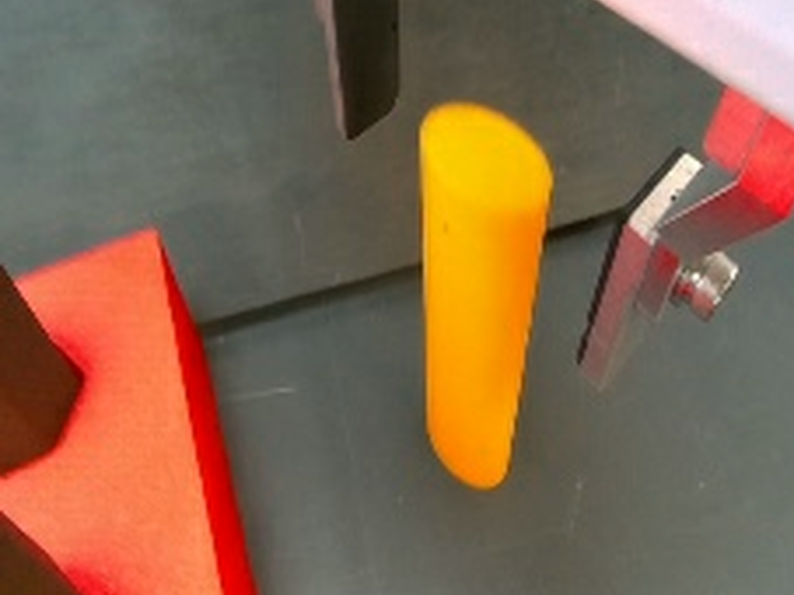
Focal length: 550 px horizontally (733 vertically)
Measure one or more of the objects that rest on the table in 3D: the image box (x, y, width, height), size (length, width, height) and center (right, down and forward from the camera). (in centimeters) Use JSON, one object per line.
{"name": "orange cylinder", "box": [420, 105, 133, 385], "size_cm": [3.3, 2.3, 10.0], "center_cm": [2.3, 1.2, 16.3]}

